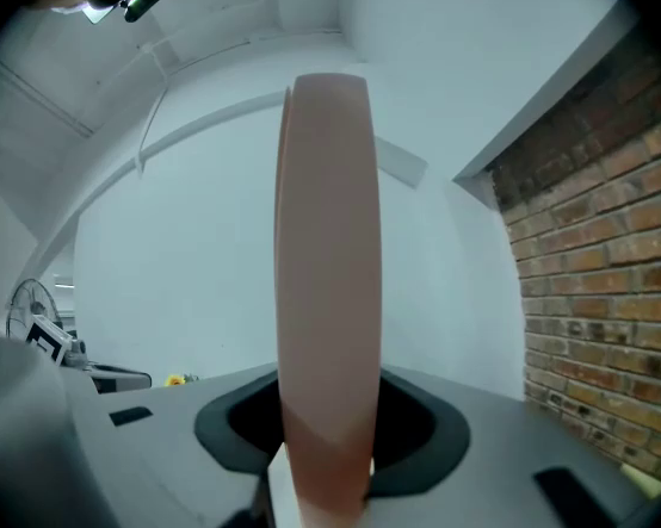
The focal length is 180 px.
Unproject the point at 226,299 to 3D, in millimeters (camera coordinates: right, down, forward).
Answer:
(-383, 127, 598)

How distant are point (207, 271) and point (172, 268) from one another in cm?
19.5

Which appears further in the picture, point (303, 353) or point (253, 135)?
point (253, 135)

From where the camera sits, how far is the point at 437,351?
544 millimetres

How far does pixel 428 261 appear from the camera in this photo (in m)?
0.598

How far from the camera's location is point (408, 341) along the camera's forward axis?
55.5cm

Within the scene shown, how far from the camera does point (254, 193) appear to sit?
66.0 centimetres

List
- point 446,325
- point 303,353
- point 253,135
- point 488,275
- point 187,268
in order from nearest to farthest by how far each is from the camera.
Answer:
point 303,353 < point 488,275 < point 446,325 < point 187,268 < point 253,135

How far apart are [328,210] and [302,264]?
0.024 metres

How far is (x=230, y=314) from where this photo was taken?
1.932ft

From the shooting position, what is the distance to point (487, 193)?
1.532 ft

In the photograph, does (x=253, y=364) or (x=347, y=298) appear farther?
(x=253, y=364)

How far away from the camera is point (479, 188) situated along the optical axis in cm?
47.6

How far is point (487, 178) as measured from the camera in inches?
18.17

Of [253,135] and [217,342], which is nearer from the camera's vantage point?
[217,342]

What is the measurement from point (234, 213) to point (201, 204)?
192 millimetres

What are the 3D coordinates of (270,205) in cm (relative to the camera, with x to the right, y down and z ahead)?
(-22.6, -22.2, 64.9)

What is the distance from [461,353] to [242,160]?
1.122 metres

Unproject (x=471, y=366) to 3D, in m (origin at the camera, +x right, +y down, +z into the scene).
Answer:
(0.446, 0.315, 0.425)

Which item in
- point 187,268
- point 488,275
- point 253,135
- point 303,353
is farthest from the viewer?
point 253,135

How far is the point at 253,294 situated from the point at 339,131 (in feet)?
2.013

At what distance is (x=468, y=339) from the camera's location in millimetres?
441

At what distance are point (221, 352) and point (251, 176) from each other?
2.291 feet
